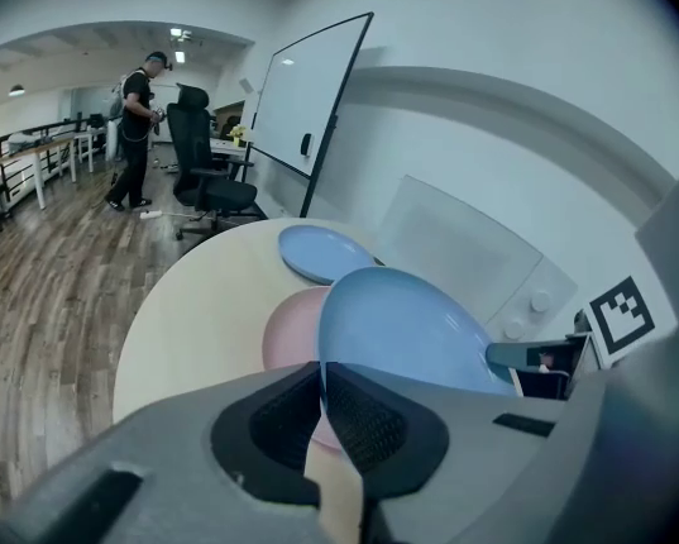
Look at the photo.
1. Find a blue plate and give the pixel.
403,332
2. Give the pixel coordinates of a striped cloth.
I don't see the striped cloth anywhere in the frame.
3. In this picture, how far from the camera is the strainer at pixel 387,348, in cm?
I can't tell, because I don't see any strainer.
